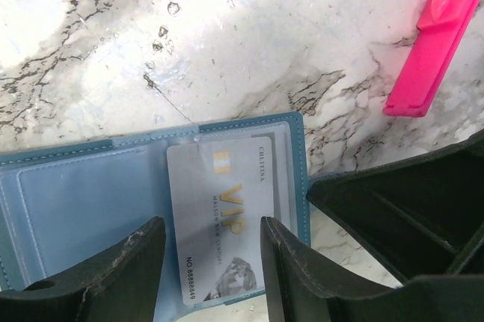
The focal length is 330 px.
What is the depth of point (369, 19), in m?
0.185
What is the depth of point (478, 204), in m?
0.124
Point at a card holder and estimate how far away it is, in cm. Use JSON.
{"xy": [62, 198], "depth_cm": 14.2}
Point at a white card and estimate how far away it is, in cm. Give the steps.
Location: (221, 171)
Opposite edges: (218, 141), (234, 296)
Apparent size = √((234 - 218)² + (296 - 141)²) = 156 px
True size ≈ 8.5 cm
Distance from the camera = focal length · true size / apparent size = 330 · 8.5 / 156 = 18.0 cm
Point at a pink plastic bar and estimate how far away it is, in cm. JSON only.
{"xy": [432, 60], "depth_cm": 18.5}
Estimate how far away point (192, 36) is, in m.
0.154
